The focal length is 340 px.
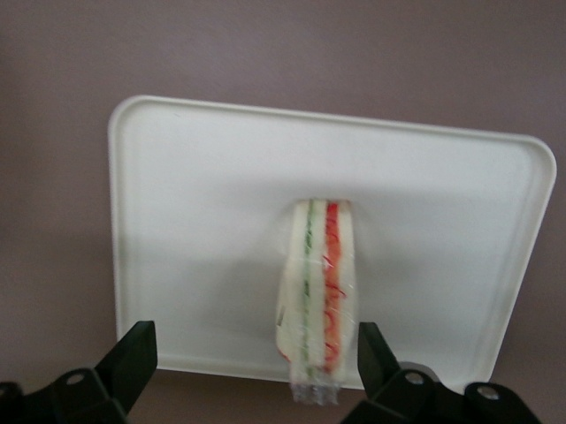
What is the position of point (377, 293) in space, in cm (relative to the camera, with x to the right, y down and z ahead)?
(8.8, 7.4, 32.8)

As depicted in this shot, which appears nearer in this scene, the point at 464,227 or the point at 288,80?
the point at 288,80

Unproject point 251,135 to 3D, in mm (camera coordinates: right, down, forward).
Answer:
(-29, -69, 291)

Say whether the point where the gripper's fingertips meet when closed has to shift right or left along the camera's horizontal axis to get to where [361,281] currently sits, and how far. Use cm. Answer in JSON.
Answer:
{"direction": "right", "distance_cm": 8.4}

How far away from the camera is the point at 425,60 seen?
10.68 inches

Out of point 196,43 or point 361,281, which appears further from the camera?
point 361,281

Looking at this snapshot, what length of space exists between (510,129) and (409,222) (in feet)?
0.364

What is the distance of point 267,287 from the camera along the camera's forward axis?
331mm

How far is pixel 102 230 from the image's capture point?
321 mm

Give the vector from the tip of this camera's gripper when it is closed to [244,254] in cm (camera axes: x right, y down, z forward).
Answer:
(-2.6, -1.7, 15.8)

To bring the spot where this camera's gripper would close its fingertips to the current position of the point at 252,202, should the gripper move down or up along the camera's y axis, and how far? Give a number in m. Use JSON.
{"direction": "up", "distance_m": 0.065}

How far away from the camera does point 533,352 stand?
13.46 inches

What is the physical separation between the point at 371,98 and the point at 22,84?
0.959 feet

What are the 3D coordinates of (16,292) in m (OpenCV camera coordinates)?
(-0.271, 0.077, 0.343)

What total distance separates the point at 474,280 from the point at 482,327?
0.173 ft

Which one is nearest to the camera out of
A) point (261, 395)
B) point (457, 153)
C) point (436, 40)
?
point (436, 40)

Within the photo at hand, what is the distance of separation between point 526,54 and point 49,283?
0.472 meters

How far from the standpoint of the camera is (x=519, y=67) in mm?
270

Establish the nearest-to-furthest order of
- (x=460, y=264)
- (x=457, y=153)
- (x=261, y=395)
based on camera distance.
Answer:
(x=457, y=153)
(x=460, y=264)
(x=261, y=395)

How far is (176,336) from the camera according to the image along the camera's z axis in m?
0.350

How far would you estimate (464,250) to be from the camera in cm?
31.3

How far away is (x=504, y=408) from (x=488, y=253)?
0.259m

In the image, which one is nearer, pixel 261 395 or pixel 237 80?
pixel 237 80

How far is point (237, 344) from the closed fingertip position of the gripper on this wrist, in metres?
0.206

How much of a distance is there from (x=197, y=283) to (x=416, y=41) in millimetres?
284

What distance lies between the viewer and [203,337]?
13.74 inches

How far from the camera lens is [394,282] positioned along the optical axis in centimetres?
32.4
